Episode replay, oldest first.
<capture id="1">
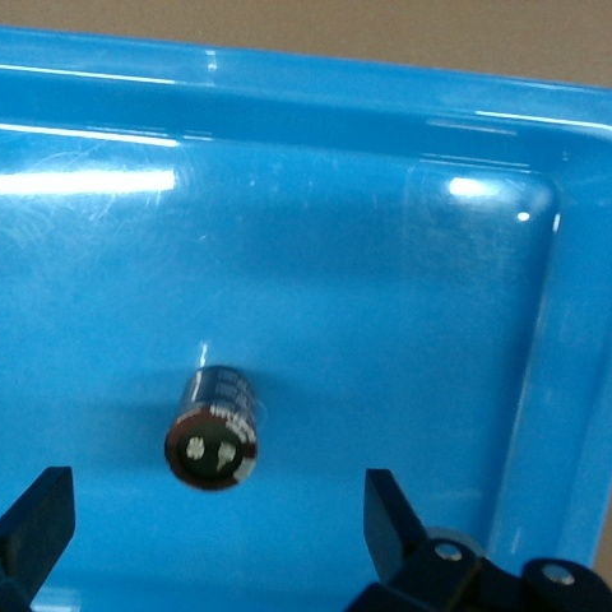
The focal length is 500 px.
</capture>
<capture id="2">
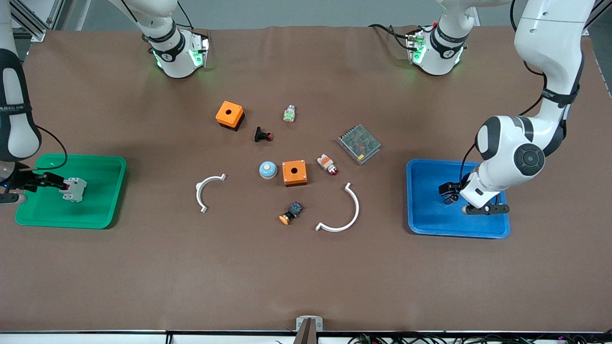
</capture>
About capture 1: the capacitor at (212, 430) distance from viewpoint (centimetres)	16.0
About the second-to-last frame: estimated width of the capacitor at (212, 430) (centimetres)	2.9
